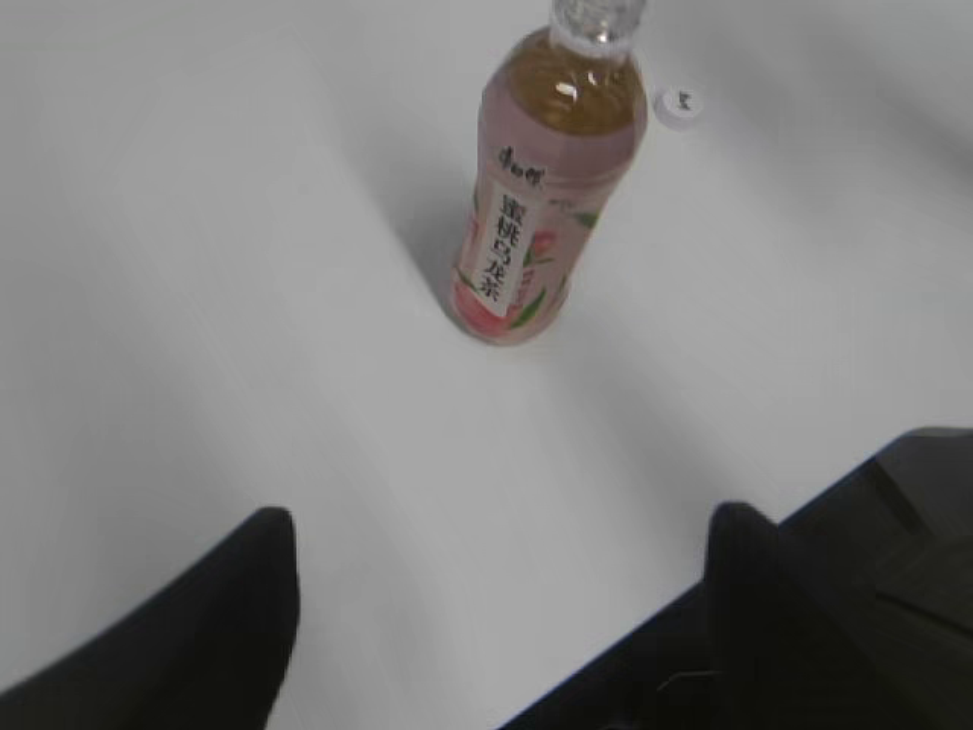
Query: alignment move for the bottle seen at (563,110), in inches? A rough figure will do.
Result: 1 inch to the right, 2 inches up
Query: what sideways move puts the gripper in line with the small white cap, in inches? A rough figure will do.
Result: 5 inches to the right
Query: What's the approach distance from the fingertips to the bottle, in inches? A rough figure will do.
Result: 7 inches
